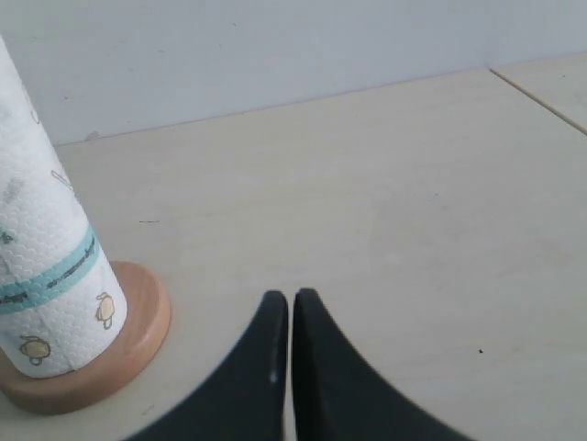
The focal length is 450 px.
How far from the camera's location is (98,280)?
29.1 cm

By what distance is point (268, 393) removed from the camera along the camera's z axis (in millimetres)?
71

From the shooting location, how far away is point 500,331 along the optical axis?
30.8cm

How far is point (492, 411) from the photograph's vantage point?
0.866 feet

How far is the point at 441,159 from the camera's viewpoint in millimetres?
499

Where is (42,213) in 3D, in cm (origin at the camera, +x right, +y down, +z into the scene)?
(-13.5, 0.6, 24.6)

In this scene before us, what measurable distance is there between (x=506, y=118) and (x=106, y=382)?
0.512 metres

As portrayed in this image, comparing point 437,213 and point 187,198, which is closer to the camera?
point 437,213

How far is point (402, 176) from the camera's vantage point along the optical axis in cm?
48.2

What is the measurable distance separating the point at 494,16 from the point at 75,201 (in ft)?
2.064

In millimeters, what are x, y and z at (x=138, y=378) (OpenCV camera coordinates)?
(-106, 122, 314)

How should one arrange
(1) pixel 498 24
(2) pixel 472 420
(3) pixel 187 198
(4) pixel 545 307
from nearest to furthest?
1. (2) pixel 472 420
2. (4) pixel 545 307
3. (3) pixel 187 198
4. (1) pixel 498 24

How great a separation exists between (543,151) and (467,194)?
117 mm

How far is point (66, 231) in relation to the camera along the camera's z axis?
26.1 centimetres

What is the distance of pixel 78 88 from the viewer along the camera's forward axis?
2.039 feet

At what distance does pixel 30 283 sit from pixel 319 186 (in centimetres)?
29.7

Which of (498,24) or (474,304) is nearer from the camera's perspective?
(474,304)

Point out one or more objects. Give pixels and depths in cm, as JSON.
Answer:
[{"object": "roll", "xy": [41, 265], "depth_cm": 25.4}]
